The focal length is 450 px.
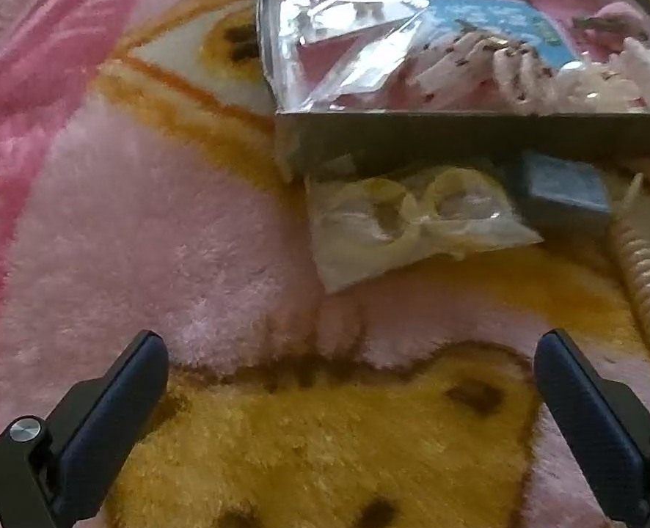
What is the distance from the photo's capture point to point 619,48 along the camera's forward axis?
0.24 metres

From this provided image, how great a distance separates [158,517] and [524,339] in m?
0.14

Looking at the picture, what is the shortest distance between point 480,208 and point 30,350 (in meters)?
0.19

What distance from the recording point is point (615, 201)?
0.19 metres

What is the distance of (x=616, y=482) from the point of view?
0.07m

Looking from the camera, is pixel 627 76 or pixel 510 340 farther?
pixel 627 76

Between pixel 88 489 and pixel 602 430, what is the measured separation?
0.327 feet

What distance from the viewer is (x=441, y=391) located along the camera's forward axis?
146 millimetres

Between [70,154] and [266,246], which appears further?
[70,154]

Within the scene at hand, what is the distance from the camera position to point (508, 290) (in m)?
0.17

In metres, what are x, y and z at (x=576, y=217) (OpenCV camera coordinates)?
(0.102, -0.017, 0.163)

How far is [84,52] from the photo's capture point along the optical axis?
24.9cm

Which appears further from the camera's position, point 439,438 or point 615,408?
point 439,438

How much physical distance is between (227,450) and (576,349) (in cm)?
10.7

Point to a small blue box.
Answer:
(563,188)

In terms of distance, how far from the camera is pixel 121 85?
0.23m

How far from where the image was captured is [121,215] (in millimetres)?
183

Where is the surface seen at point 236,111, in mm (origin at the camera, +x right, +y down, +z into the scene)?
(-45, -76, 217)
